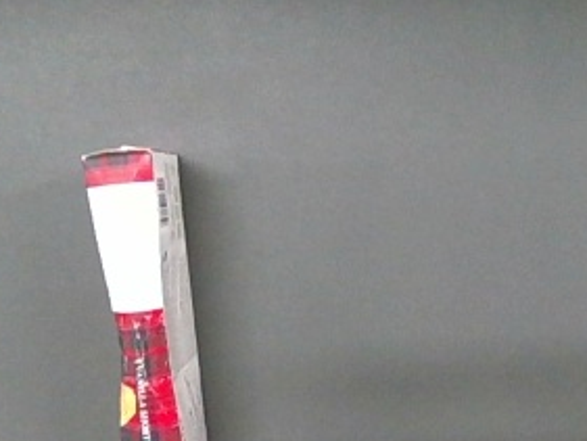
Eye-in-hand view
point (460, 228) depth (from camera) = 52.2 centimeters
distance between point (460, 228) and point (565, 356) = 11.2 centimeters
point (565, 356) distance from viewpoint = 52.8 centimeters
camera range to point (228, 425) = 53.7 centimeters
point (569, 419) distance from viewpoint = 53.2 centimeters
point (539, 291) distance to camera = 52.5 centimeters
